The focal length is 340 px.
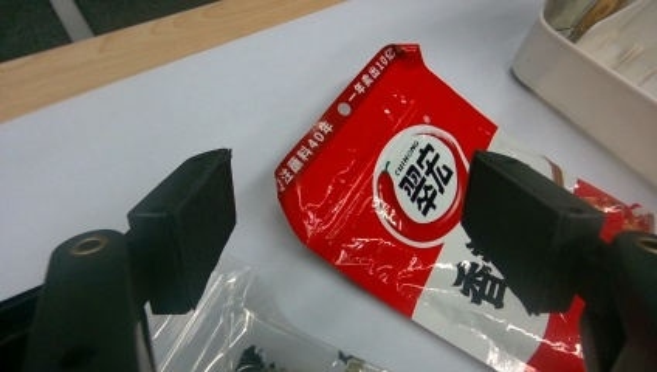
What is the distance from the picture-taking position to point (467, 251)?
190mm

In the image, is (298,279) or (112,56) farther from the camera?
(112,56)

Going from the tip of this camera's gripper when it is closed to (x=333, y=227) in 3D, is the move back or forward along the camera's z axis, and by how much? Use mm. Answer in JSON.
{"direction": "forward", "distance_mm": 69}

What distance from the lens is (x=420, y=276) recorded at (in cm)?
17.8

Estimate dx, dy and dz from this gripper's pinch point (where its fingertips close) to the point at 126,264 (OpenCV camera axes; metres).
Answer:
(-0.044, 0.020, -0.042)

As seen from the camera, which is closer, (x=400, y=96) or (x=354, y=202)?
(x=354, y=202)

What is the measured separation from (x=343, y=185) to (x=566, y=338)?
132 millimetres

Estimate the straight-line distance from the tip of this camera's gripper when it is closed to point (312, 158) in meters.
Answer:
0.078

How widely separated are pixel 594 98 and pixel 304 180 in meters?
0.217

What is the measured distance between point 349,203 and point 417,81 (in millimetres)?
105

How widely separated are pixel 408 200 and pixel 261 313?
0.102 m

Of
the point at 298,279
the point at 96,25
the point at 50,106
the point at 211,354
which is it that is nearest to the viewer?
the point at 211,354

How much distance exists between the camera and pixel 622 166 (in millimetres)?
250

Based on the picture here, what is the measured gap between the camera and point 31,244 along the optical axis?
0.527ft

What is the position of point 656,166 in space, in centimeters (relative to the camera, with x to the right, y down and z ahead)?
(22.6, -1.4, 23.0)

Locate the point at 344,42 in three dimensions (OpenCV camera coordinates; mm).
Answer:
(13, -118, 275)

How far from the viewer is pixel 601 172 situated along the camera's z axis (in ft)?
0.803

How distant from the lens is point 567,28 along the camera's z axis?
0.823ft

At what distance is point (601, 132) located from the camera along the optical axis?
0.245 meters

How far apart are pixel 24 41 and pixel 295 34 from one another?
132.3cm

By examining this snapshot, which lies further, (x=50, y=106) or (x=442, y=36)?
(x=442, y=36)

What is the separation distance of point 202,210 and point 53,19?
154.2 cm

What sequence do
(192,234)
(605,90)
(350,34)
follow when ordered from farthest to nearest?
1. (350,34)
2. (605,90)
3. (192,234)

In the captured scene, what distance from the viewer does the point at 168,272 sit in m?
0.076

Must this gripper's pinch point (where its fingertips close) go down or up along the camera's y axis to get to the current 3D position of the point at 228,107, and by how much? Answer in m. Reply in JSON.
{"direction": "up", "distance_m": 0.047}

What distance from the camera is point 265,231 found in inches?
7.17

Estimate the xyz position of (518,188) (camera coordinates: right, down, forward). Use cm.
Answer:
(3.9, 0.0, 6.9)
